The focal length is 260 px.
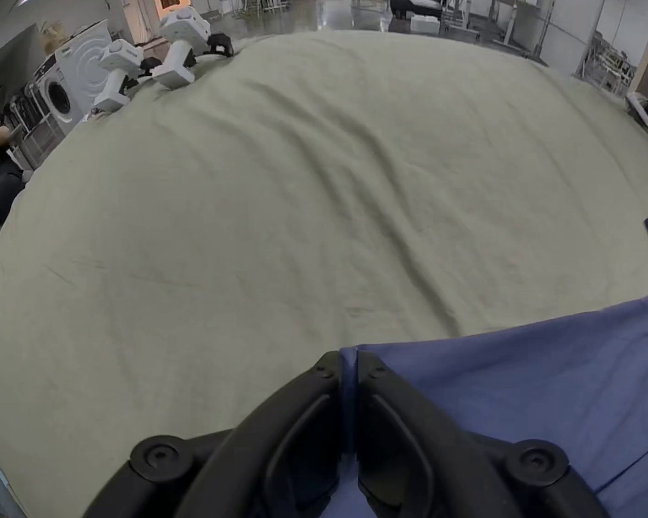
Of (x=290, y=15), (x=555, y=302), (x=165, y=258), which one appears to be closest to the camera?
(x=555, y=302)

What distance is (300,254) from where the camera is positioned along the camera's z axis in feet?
0.638

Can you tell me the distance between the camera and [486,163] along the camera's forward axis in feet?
0.756

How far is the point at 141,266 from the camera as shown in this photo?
0.203m

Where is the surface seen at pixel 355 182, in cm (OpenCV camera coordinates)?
(2.8, -6.9, 22.6)

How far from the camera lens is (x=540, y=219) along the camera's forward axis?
191 mm

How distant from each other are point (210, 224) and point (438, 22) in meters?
3.370

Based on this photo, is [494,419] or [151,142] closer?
[494,419]

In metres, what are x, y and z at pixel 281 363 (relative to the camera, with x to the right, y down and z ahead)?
(-0.028, 0.066, 0.157)

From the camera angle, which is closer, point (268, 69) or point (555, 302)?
point (555, 302)

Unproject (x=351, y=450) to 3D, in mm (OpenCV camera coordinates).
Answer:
(10, 82, 92)

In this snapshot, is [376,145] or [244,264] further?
[376,145]

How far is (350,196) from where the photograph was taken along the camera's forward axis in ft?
0.715

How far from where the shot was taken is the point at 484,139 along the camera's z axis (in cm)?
25.2

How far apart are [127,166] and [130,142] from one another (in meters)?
0.079

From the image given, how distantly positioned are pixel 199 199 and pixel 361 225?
0.521ft

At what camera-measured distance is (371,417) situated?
0.079m

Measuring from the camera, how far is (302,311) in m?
0.173

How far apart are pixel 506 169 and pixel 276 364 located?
28.8 cm

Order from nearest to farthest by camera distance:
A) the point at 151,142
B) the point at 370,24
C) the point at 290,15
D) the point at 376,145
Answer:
the point at 376,145 < the point at 151,142 < the point at 370,24 < the point at 290,15

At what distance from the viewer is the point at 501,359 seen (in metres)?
0.131

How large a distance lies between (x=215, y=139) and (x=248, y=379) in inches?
10.70

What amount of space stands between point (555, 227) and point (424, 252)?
0.492 feet
